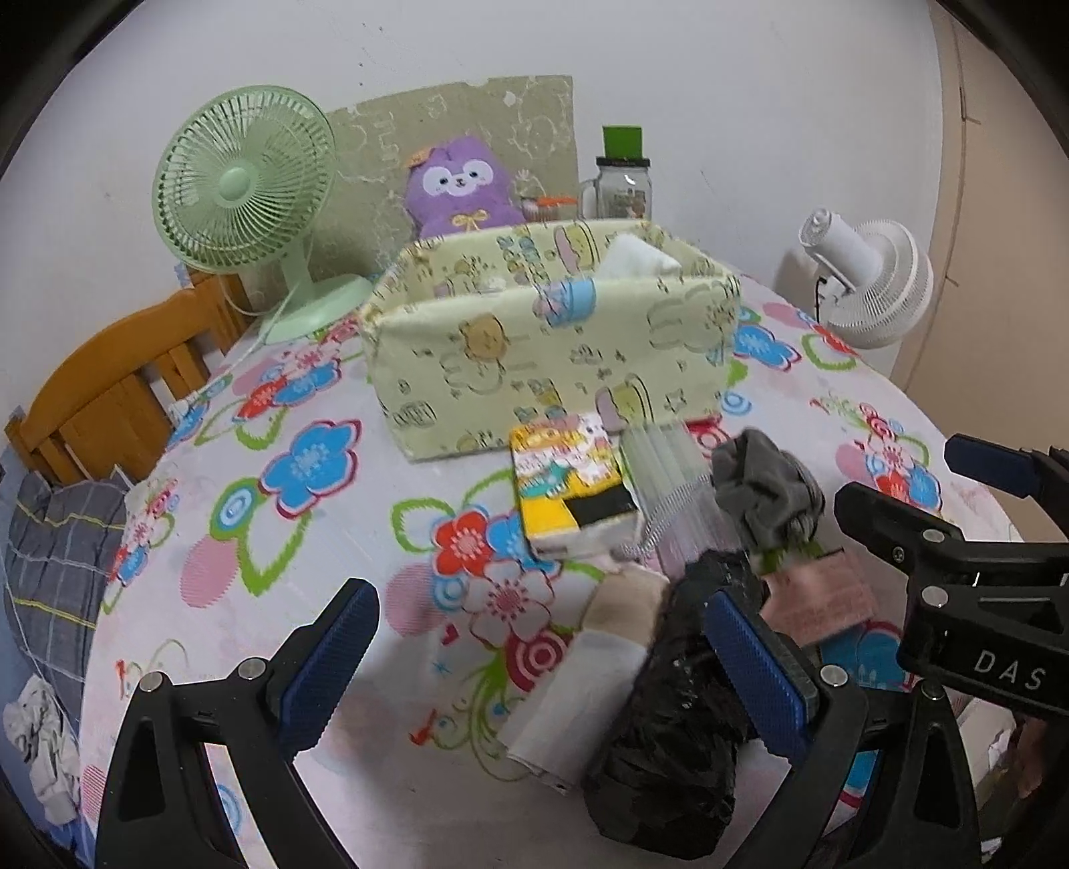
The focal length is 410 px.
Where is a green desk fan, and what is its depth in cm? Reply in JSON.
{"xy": [246, 173], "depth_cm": 23.8}
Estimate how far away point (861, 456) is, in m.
0.211
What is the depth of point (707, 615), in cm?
10.6
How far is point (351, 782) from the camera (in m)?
0.117
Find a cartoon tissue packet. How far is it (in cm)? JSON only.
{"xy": [576, 505], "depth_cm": 17.9}
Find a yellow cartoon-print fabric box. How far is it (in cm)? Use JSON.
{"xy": [488, 330], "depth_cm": 17.8}
